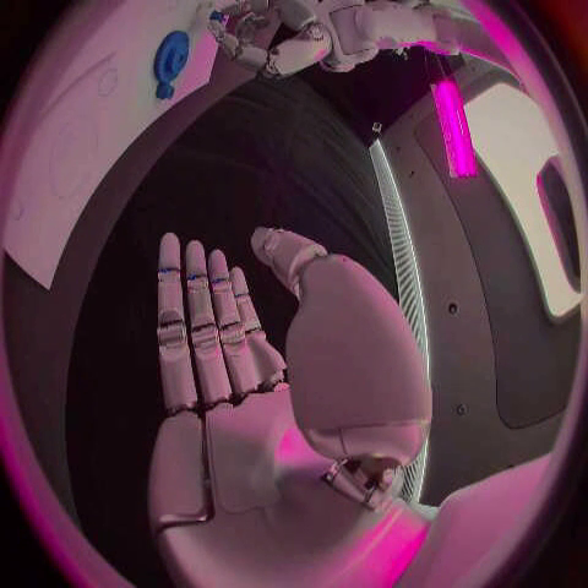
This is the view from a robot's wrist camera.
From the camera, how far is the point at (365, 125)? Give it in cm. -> 189.3 cm
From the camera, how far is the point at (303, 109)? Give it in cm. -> 126.8 cm
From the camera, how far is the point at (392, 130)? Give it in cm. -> 180.4 cm
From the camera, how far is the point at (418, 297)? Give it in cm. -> 143.7 cm
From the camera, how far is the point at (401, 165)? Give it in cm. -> 171.0 cm
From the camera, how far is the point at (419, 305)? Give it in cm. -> 138.9 cm
